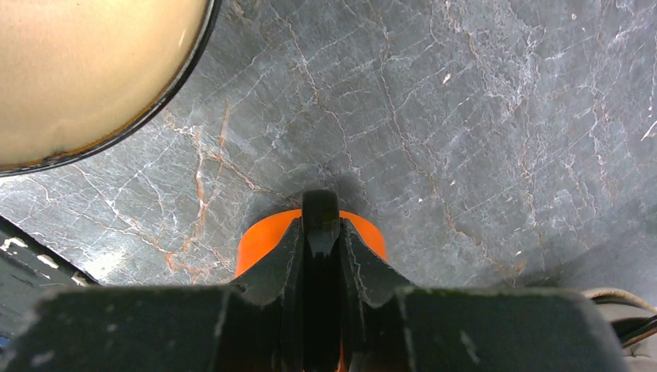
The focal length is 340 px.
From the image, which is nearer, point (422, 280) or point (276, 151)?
point (276, 151)

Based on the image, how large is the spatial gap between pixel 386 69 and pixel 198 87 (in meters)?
0.089

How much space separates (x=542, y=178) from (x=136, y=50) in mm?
259

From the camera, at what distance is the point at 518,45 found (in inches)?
6.94

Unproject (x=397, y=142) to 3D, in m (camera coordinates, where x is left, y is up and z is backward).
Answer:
(-0.040, 0.025, -0.190)

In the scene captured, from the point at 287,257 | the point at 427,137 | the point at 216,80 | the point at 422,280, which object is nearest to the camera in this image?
the point at 287,257

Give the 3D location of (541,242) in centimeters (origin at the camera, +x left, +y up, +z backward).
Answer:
(-18.6, -4.8, -28.8)

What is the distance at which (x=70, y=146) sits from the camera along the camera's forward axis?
86mm

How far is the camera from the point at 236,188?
180 millimetres

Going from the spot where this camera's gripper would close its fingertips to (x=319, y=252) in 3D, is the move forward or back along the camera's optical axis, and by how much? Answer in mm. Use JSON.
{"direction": "back", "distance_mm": 30}

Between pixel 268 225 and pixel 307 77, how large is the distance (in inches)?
2.99

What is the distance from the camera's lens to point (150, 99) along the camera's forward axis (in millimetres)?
84

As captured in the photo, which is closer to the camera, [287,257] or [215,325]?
[215,325]

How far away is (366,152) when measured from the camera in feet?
0.618

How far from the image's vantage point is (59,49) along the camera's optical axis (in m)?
0.105

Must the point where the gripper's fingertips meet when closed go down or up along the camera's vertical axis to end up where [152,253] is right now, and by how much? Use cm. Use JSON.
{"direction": "down", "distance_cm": 2.0}

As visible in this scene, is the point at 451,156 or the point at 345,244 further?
the point at 451,156

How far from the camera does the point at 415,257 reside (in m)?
0.253

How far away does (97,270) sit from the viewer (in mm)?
185

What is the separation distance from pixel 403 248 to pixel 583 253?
8.15 inches

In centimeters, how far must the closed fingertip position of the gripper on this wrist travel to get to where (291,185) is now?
4.6

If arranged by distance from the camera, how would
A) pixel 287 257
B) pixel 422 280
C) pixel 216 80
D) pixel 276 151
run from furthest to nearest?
pixel 422 280 > pixel 276 151 > pixel 216 80 > pixel 287 257

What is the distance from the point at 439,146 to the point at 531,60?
6.7cm

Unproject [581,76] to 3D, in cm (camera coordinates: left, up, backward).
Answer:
(-15.2, 6.6, -19.9)

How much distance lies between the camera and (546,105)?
8.04 inches

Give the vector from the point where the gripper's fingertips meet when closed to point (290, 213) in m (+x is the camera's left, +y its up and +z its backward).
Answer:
(0.018, 0.003, -0.028)
